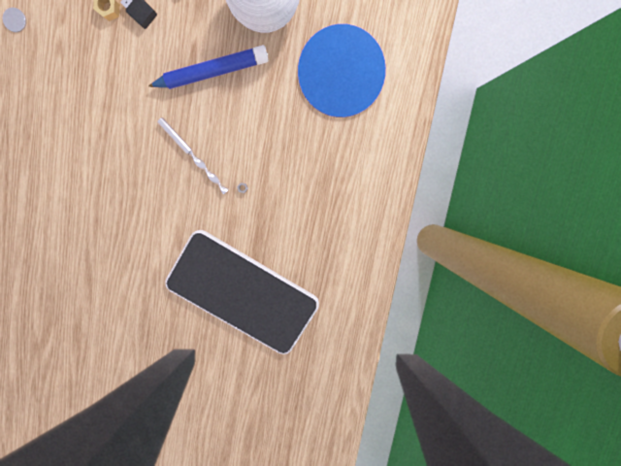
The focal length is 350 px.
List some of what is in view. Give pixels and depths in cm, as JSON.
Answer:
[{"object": "plug", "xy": [140, 12], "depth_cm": 33.2}, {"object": "nut", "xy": [240, 188], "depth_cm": 36.6}, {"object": "marker", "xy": [212, 68], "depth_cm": 33.5}, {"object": "coaster", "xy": [342, 70], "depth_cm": 34.6}, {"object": "phone", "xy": [242, 292], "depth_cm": 37.3}, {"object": "coin", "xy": [15, 19], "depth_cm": 34.0}]

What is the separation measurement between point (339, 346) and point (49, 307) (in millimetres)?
320

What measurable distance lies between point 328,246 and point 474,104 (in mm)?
779

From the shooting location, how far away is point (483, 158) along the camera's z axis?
2.723 ft

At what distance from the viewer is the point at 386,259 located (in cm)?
37.7

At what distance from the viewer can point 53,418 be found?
1.322ft

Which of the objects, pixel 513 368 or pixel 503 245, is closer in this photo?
pixel 513 368

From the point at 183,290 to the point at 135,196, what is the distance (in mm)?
110

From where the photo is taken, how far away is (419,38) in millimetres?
345

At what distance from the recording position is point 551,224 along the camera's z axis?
22.22 inches

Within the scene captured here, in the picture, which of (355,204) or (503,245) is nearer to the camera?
(355,204)

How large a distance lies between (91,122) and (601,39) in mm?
704

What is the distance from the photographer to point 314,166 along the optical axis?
0.363 m

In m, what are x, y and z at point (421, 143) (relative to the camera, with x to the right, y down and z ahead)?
(0.113, -0.092, 0.360)

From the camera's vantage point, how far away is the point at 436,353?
2.938 feet

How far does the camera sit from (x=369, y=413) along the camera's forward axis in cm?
107.6

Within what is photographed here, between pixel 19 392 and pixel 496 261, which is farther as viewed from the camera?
pixel 496 261

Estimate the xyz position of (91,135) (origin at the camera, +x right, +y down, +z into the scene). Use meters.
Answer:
(-0.222, -0.099, 0.358)
